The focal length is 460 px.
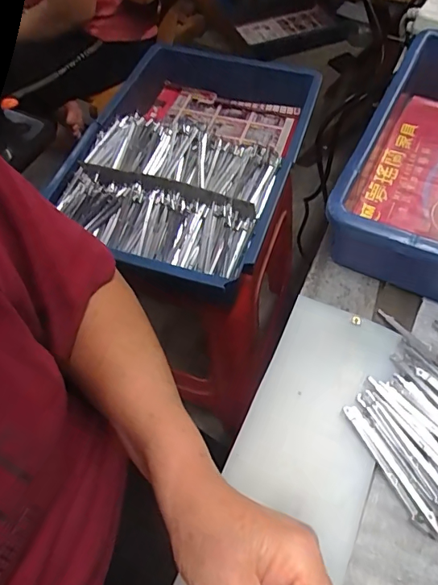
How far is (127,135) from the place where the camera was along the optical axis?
605 mm

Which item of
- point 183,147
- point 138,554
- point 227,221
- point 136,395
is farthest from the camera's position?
point 183,147

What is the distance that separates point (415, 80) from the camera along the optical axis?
0.503 meters

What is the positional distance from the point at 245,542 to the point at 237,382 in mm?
451

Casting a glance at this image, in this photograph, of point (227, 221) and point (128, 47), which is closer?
point (227, 221)

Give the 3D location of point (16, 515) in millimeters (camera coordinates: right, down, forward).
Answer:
(-114, 125, 258)

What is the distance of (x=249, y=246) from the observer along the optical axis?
54.7cm

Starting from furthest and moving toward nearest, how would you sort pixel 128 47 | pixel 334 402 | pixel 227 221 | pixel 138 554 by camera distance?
pixel 128 47 → pixel 227 221 → pixel 138 554 → pixel 334 402

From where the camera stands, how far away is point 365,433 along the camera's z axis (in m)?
0.323

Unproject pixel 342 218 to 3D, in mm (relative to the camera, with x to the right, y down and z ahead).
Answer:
(92, -55, 343)

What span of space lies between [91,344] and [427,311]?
0.268m

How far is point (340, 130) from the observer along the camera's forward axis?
85.7 cm

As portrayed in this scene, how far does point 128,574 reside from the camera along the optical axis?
36.5cm

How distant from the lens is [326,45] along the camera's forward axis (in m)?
1.523

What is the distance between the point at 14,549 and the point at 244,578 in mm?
142

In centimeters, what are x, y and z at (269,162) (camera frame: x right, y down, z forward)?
(6.5, -16.7, 58.8)

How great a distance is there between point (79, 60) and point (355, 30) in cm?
100.9

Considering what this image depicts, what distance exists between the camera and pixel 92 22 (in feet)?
2.875

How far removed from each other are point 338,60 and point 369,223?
1373 millimetres

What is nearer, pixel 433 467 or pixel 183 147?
pixel 433 467

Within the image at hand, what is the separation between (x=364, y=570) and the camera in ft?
0.941

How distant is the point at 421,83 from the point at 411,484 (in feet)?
1.370

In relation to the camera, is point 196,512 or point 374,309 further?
point 374,309
